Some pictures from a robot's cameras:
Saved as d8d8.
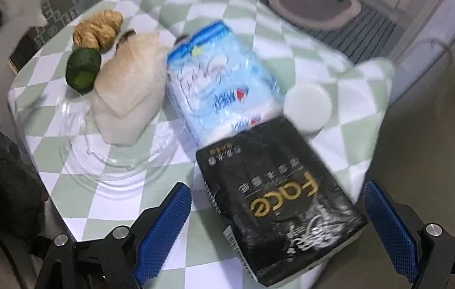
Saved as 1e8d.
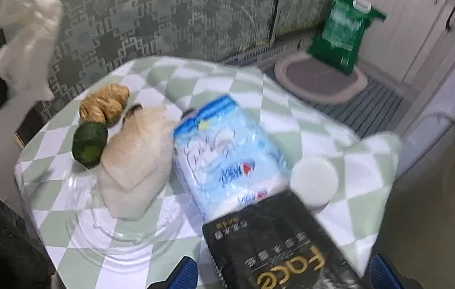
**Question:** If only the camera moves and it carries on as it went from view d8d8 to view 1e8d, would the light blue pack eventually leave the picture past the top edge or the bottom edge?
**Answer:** the bottom edge

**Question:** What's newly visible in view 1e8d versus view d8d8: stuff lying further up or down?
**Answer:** up

